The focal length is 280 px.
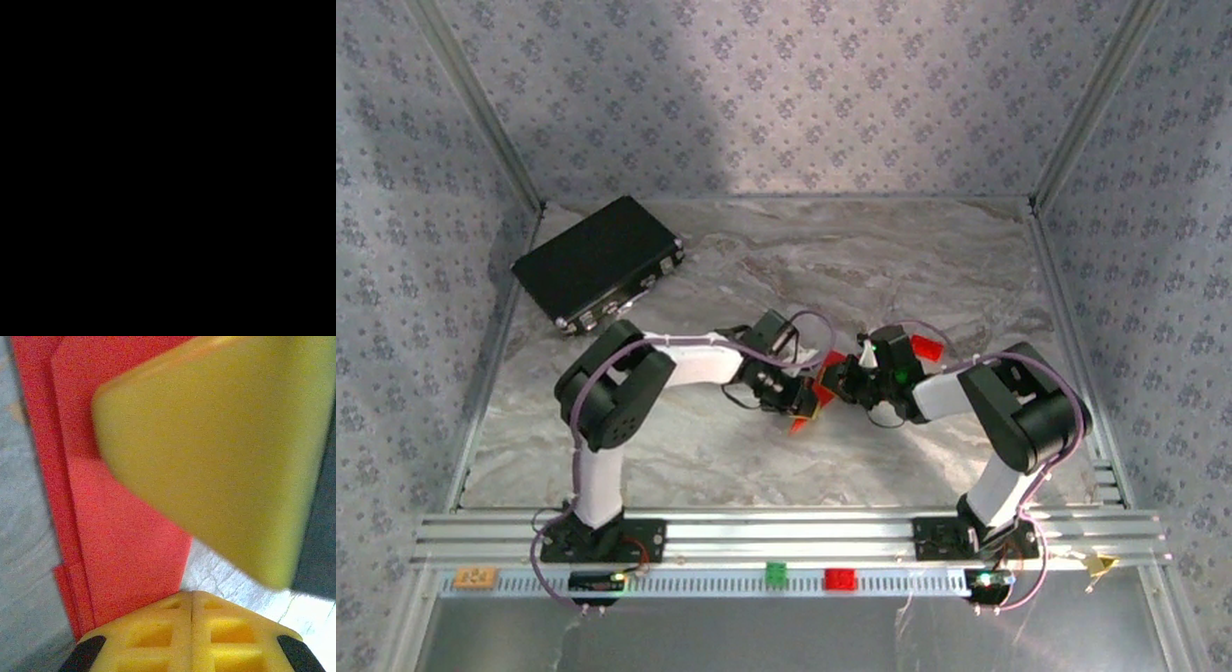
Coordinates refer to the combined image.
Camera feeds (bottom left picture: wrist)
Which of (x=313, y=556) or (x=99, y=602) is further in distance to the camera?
(x=99, y=602)

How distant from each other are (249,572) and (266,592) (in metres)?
0.112

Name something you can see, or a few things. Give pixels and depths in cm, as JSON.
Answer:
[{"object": "layered paper", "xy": [126, 547], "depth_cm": 7.0}]

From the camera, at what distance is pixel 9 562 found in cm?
5.5

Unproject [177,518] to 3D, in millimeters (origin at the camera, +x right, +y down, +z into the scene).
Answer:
(2, 2, 44)

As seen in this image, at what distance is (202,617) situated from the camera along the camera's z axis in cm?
7.1

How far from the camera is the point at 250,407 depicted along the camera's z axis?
0.091 ft

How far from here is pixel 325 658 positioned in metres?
0.271

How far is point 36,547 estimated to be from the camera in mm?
57

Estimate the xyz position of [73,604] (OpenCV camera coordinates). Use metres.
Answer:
(-0.022, 0.024, 0.066)

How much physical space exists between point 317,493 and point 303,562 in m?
0.010

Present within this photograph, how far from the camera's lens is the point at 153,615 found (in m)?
0.074

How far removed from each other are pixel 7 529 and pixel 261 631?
0.059 m

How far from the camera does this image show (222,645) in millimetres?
58

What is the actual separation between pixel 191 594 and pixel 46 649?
42mm

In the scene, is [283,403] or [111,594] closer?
[283,403]

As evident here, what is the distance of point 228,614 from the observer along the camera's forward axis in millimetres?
72

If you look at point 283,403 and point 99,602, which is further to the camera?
point 99,602
